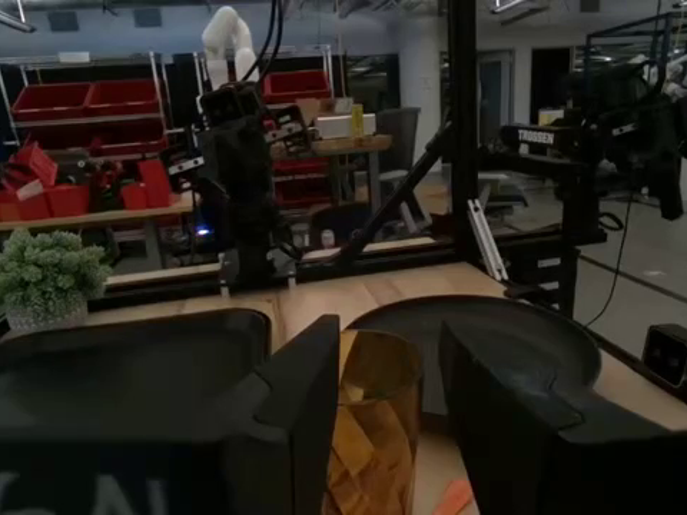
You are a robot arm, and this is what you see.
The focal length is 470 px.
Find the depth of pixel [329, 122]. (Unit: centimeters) 224.7 cm or so.
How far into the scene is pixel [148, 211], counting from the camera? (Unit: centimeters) I'd estimate 209.4 cm.
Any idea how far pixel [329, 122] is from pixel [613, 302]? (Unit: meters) About 1.790 m apart.
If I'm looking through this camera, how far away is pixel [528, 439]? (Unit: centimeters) Roughly 6.3 cm from the viewpoint.
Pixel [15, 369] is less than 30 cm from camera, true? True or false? false
